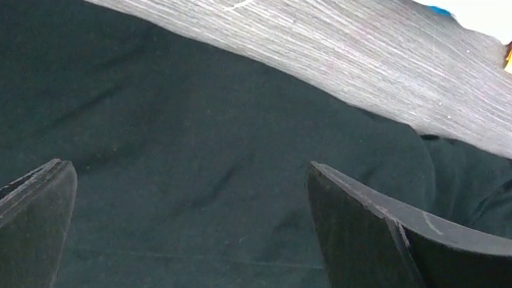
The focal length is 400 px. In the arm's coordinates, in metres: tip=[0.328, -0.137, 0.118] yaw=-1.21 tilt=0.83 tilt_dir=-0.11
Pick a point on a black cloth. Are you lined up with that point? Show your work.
Black cloth: at (4, 74)
Spot straight below the gripper: (116, 128)
Gap right in the picture ≈ -0.058 m
Gap up in the picture ≈ 0.034 m
Picture right, in the arm's axes = (cos(yaw), sin(yaw)) = (cos(-1.21), sin(-1.21)) = (0.353, -0.936)
Picture up, in the arm's axes = (-sin(yaw), cos(yaw)) = (0.936, 0.353)
Move = gap right * picture right + gap up * picture up = -0.058 * (0.353, -0.936) + 0.034 * (0.936, 0.353) = (0.011, 0.066) m
Goal = tip + move = (0.328, -0.137) + (0.011, 0.066) = (0.339, -0.071) m
Distance to move = sqrt(0.011^2 + 0.066^2) = 0.067 m
Lined up (within 0.02 m)? 0.067 >= 0.02, so no
